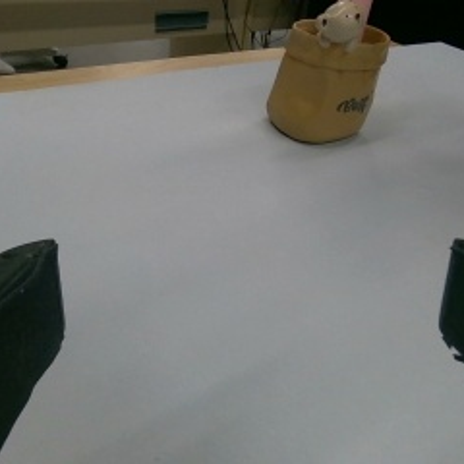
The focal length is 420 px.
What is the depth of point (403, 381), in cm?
17.6
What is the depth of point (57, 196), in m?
0.253
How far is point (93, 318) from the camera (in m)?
0.187
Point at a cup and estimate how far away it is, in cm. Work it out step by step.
Position in the image: (325, 86)
Opposite edges: (284, 54), (376, 85)
Size in the image = √((376 - 284)² + (85 - 54)²) = 97 px
Physical size ≈ 7.5 cm
Distance = focal length × physical size / size in the image = 420 × 7.5 / 97 = 32.5 cm
